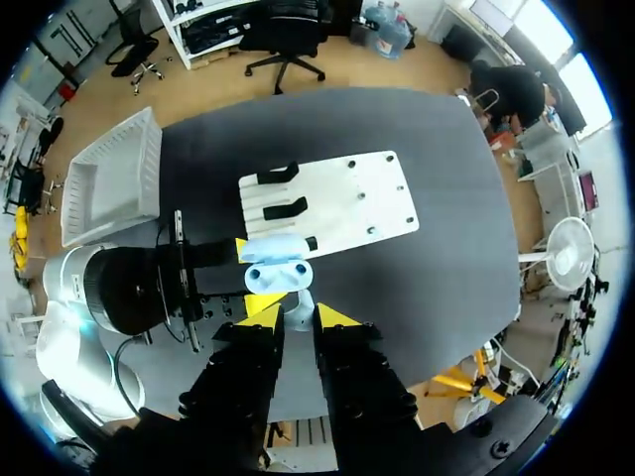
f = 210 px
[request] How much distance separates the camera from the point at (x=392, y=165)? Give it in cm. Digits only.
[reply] 36.0
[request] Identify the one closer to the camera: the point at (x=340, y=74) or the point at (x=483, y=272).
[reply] point at (x=483, y=272)
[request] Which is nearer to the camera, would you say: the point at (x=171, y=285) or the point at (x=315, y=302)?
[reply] point at (x=171, y=285)
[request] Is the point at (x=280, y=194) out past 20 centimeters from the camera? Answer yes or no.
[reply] Yes.
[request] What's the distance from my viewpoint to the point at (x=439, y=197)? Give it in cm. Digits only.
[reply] 36.2
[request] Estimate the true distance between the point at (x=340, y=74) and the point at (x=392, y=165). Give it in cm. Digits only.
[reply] 138.8
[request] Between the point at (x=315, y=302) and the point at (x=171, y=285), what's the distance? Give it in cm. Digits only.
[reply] 23.0
